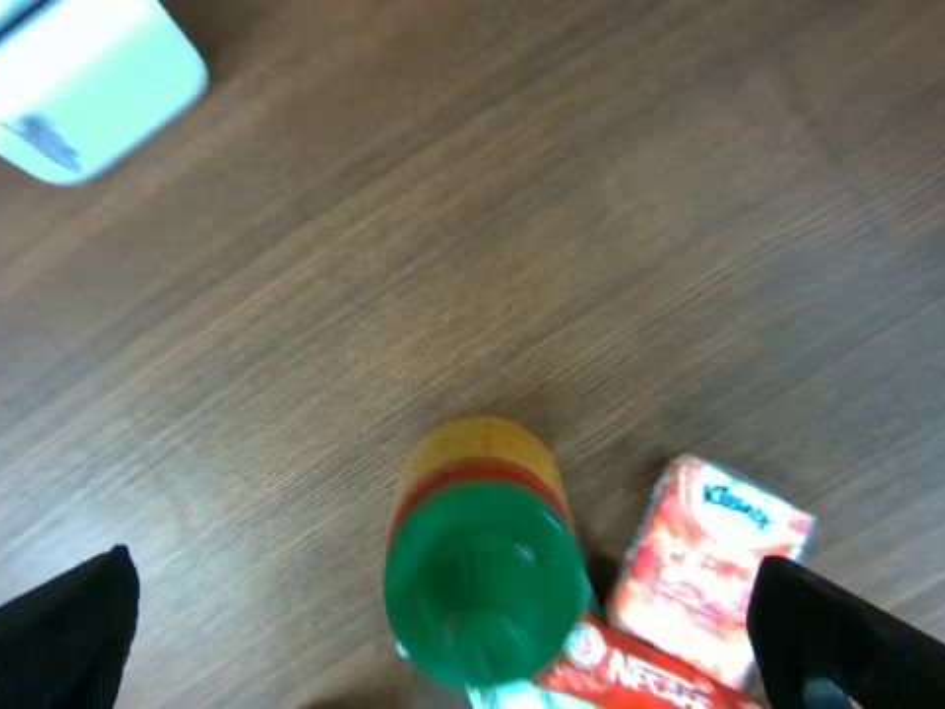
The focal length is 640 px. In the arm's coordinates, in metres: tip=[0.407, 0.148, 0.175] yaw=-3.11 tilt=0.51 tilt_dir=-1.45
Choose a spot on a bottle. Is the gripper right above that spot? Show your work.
Bottle: pixel (485, 580)
Going straight down, the gripper lands at: (449, 544)
Gap right in the image ≈ 0.007 m
Gap up in the image ≈ -0.006 m
Image right, in the arm's axes = (cos(yaw), sin(yaw)) = (cos(-3.11), sin(-3.11)) = (-1.000, -0.032)
Image up, in the arm's axes = (-sin(yaw), cos(yaw)) = (0.032, -1.000)
Move = gap right × image right + gap up × image up = 0.007 × (-1.000, -0.032) + (-0.006) × (0.032, -1.000) = (-0.007, 0.006) m
Goal = tip + move = (0.407, 0.148) + (-0.007, 0.006) = (0.400, 0.154) m
Distance to move = √((-0.007)² + 0.006²) = 0.009 m
Lined up (within 0.02 m)? 0.009 < 0.02, so yes
